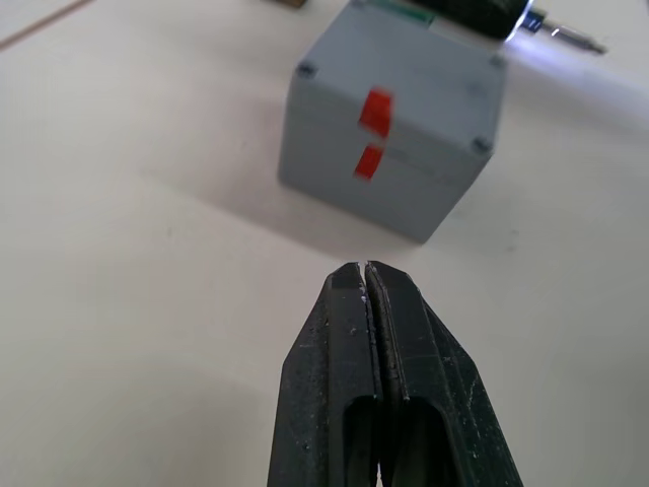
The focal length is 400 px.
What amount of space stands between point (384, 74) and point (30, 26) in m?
0.19

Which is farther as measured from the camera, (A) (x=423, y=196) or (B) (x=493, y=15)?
(B) (x=493, y=15)

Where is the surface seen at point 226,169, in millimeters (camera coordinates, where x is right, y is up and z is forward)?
(-43, 32, 180)

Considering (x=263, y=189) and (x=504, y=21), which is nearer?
(x=263, y=189)

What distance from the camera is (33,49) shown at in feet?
0.65

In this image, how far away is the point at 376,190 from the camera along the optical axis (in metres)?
0.16

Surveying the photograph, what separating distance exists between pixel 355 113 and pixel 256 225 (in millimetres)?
62

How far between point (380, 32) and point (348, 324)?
0.14 m

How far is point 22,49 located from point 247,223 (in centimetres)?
14.9

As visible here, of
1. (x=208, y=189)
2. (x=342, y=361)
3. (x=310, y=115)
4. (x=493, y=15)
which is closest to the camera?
(x=342, y=361)

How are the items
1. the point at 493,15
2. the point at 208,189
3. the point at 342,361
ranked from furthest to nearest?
the point at 493,15, the point at 208,189, the point at 342,361

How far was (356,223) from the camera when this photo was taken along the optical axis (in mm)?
178

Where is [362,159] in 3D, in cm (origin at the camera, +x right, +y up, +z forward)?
(1.5, 3.1, 15.1)

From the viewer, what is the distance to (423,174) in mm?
148

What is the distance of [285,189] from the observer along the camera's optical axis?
180mm

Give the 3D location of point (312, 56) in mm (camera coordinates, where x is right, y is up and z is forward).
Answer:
(-4, 67, 144)

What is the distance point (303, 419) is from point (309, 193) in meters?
0.13

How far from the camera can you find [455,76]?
158 mm

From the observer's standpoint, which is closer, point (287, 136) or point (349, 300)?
point (349, 300)

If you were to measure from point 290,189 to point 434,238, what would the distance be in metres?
0.07

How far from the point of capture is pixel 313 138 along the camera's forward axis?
0.494ft

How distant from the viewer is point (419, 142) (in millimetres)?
138

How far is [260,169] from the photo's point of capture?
18.4 cm
